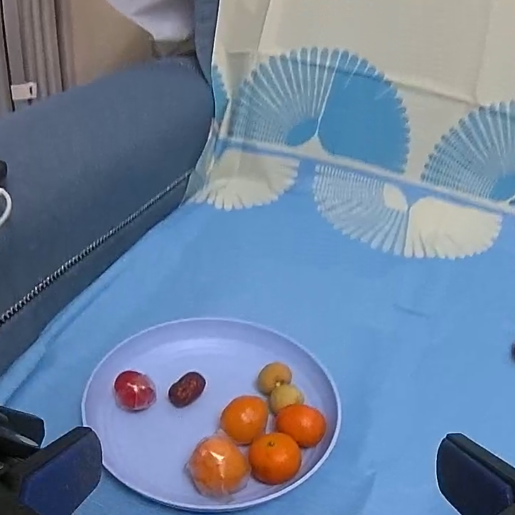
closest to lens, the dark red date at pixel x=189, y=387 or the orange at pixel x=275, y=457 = orange
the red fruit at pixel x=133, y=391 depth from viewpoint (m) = 0.40
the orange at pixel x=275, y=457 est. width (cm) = 4
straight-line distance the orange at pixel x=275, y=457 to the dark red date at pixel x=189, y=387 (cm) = 10
